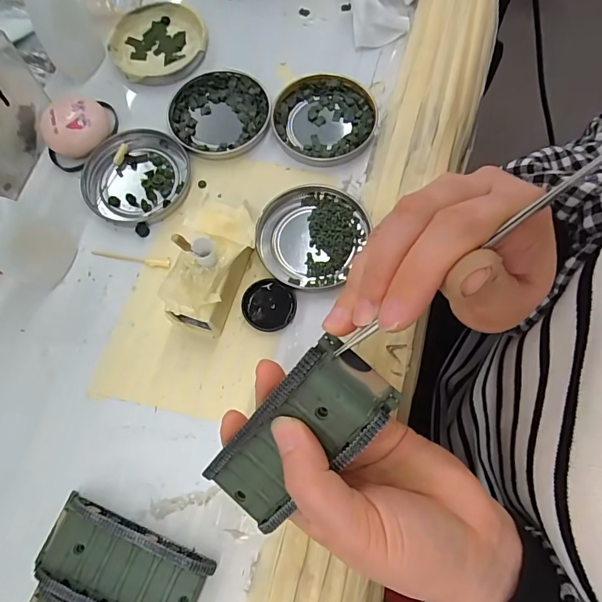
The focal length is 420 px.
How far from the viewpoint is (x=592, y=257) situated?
215mm

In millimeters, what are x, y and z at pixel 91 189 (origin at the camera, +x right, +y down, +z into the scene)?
(-158, -83, 321)

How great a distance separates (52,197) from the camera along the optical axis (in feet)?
1.066

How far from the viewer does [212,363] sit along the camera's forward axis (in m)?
0.276

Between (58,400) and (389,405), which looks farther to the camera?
(58,400)

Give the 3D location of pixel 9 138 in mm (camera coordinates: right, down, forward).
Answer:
(-216, -119, 316)

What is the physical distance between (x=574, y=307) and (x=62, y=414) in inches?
12.00

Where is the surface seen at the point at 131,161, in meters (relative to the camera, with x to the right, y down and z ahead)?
(-0.132, -0.108, 0.332)

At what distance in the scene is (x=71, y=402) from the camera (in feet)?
0.882

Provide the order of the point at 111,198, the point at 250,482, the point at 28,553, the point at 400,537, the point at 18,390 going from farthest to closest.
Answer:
the point at 111,198
the point at 18,390
the point at 28,553
the point at 250,482
the point at 400,537

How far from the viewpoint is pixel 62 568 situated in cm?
22.4

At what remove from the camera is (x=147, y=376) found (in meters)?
0.274

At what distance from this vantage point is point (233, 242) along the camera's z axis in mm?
268

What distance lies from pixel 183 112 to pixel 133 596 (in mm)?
334

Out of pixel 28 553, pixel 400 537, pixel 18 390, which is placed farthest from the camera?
pixel 18 390

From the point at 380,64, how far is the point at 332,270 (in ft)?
0.620

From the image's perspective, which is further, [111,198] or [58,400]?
[111,198]

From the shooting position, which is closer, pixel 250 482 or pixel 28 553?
pixel 250 482

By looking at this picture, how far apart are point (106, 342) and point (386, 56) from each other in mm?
315

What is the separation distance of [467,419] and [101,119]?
0.362 metres

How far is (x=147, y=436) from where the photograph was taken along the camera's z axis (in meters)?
0.262

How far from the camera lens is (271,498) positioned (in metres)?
0.195

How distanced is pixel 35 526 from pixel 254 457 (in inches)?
6.26
